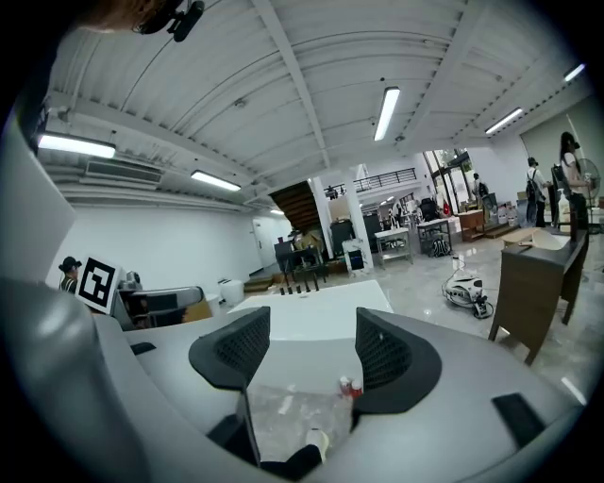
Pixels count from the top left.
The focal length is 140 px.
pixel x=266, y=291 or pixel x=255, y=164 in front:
pixel x=255, y=164
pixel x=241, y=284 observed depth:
3.34 m
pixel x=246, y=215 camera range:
5.11 m
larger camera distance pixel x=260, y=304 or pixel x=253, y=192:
pixel x=253, y=192
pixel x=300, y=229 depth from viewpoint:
5.85 m
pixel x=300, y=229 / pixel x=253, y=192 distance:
2.46 m
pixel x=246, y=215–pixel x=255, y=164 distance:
2.73 m
